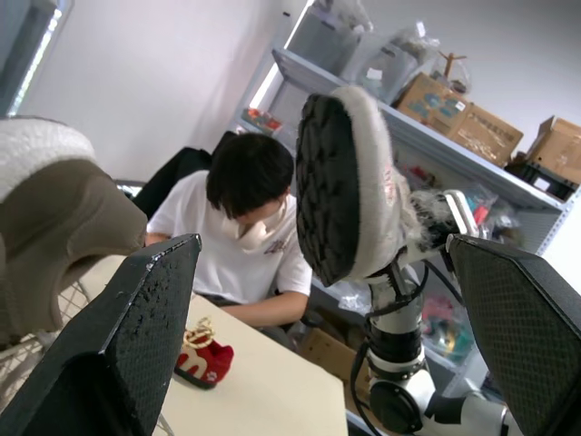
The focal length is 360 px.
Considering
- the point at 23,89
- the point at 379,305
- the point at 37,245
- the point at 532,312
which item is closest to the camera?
the point at 532,312

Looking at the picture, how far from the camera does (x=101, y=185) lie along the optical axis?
0.233 metres

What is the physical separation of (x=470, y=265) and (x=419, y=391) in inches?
13.94

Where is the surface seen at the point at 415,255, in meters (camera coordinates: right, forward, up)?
(0.096, 0.282, -0.030)

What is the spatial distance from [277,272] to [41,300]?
86.4 cm

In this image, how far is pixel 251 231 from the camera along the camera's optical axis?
0.985 meters

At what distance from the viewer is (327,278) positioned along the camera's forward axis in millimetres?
248

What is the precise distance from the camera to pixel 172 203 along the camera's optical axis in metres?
0.966

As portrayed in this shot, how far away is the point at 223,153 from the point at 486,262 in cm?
84.2

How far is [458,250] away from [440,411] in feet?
1.179

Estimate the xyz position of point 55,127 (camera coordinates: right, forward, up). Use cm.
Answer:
(-15.4, 22.9, 5.8)

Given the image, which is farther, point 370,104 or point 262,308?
point 262,308

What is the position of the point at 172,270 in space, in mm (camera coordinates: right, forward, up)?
(-28, 82, -12)

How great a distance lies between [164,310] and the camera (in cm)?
7.6

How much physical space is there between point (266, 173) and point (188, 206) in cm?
26.0

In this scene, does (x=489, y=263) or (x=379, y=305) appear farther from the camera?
(x=379, y=305)

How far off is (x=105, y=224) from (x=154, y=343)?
177 millimetres

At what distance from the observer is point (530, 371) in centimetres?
6.8

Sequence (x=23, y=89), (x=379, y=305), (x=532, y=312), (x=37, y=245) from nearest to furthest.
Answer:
(x=532, y=312), (x=37, y=245), (x=379, y=305), (x=23, y=89)

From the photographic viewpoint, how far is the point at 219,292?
3.295ft

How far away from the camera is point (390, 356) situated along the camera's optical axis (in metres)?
0.383

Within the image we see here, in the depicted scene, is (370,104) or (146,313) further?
(370,104)

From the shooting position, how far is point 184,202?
0.980 m
